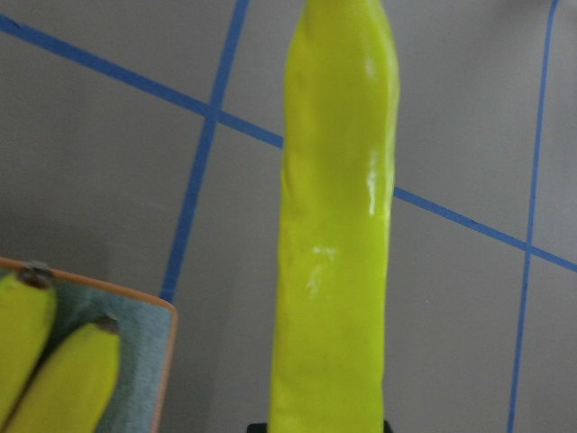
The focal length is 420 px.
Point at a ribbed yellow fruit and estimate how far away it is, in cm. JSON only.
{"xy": [341, 85], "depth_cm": 12.8}
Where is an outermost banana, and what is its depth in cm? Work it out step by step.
Pixel: (65, 400)
Opposite edges: (41, 365), (107, 403)
Apparent size = √((107 − 41)² + (403 − 365)²) = 76 px
True size ≈ 3.8 cm
Distance from the camera = focal length × true size ÷ apparent size = 420 × 3.8 ÷ 76 = 21.0 cm
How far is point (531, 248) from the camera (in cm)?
50.8
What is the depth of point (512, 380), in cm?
47.5
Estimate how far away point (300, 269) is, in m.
0.138
